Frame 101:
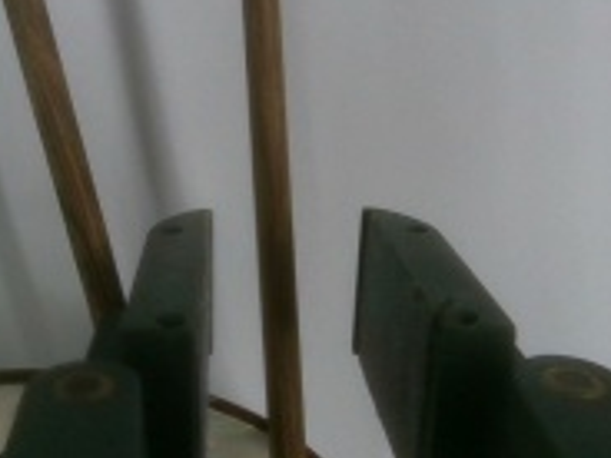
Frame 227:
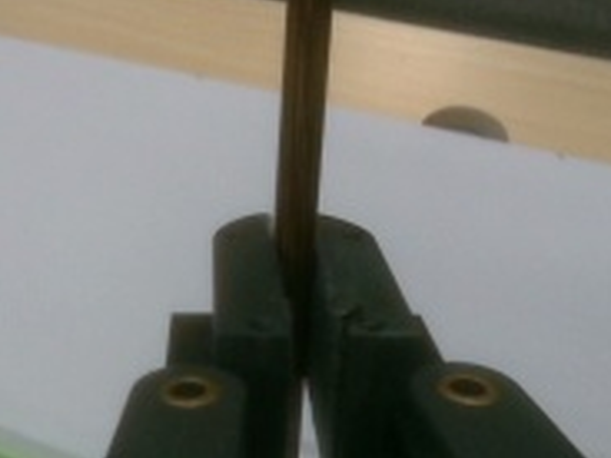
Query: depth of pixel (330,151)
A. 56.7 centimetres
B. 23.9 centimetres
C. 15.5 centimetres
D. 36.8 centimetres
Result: D. 36.8 centimetres
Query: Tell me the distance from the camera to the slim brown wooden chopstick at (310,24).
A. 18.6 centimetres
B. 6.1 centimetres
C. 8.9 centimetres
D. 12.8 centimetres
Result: C. 8.9 centimetres
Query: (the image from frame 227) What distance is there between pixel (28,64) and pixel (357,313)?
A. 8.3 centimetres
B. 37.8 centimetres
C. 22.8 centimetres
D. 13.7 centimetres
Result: B. 37.8 centimetres
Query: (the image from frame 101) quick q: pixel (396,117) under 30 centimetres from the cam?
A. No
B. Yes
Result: B. Yes
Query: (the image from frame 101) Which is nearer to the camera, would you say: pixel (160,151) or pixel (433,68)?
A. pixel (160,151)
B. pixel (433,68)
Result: A. pixel (160,151)
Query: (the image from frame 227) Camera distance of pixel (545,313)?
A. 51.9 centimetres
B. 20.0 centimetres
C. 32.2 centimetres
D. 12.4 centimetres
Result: C. 32.2 centimetres
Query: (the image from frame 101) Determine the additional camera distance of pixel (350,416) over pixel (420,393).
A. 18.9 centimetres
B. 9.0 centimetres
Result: B. 9.0 centimetres
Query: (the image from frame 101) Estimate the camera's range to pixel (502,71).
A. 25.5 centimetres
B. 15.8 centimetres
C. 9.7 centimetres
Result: B. 15.8 centimetres
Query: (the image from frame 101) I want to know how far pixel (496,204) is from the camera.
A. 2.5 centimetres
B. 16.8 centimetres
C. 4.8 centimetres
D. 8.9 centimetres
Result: B. 16.8 centimetres
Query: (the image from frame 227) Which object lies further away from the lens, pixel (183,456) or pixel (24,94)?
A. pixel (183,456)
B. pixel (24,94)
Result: B. pixel (24,94)
